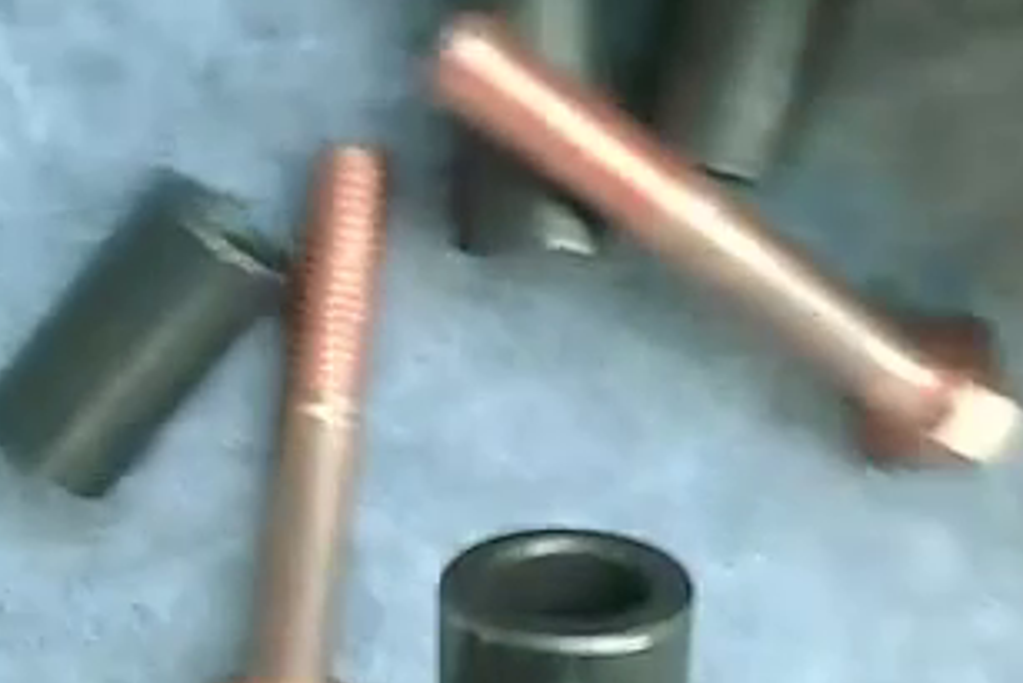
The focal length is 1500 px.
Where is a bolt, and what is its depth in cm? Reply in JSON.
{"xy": [921, 384], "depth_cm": 16.6}
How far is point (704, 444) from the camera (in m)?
0.181
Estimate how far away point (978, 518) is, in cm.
18.4
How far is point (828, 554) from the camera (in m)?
0.185
